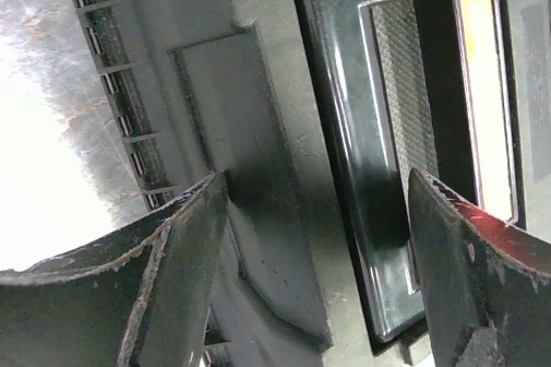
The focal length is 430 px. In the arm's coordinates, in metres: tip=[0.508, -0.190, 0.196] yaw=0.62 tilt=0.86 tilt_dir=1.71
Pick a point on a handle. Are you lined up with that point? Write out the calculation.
Handle: at (343, 102)
Spot straight below the gripper: (317, 180)
Offset right in the image ≈ 0.000 m
Offset up in the image ≈ 0.029 m
Image right, in the arm's axes = (cos(yaw), sin(yaw)) = (cos(0.62), sin(0.62)) = (0.814, 0.581)
Image up, in the arm's axes = (-sin(yaw), cos(yaw)) = (-0.581, 0.814)
Move = offset right × image right + offset up × image up = 0.000 × (0.814, 0.581) + 0.029 × (-0.581, 0.814) = (-0.017, 0.024) m
Goal = tip + move = (0.508, -0.190) + (-0.017, 0.024) = (0.491, -0.166) m
Distance to move = √((-0.017)² + 0.024²) = 0.029 m
Lined up (within 0.02 m)? 0.029 ≥ 0.02, so no
